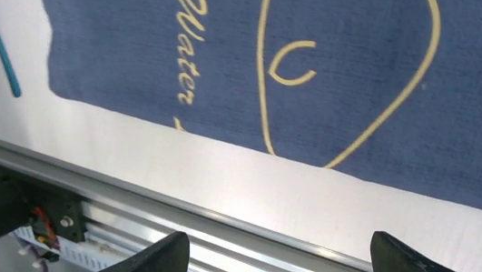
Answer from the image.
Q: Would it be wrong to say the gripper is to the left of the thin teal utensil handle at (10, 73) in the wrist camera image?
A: yes
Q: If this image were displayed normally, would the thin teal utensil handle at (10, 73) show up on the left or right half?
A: left
